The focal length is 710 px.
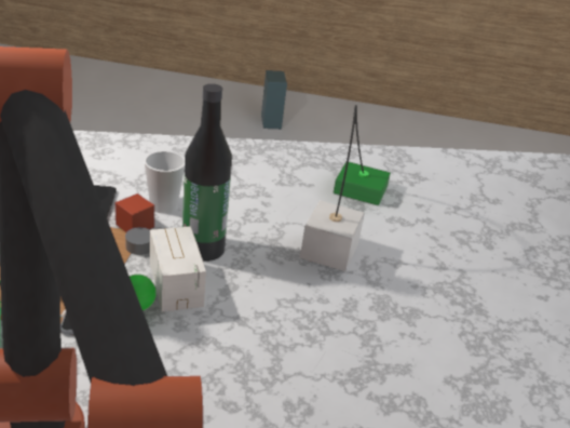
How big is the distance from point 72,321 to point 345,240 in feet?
2.110

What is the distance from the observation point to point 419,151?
160.7 centimetres

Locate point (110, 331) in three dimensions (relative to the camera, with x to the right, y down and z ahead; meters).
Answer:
(-0.146, 0.098, 0.583)

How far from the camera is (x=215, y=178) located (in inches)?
43.34

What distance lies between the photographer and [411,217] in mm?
1376

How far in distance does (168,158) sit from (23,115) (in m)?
0.625

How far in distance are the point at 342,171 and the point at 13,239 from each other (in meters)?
0.811

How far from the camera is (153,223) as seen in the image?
48.90 inches

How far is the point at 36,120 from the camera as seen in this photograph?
0.667 metres

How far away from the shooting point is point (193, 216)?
3.745ft

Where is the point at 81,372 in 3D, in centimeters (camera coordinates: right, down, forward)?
(-28.0, 21.7, 95.6)

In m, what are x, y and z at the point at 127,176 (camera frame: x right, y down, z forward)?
(-0.311, -0.074, 1.384)

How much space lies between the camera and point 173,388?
56.7 centimetres

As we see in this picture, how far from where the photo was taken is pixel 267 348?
3.402ft

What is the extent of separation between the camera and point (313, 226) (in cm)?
118.7
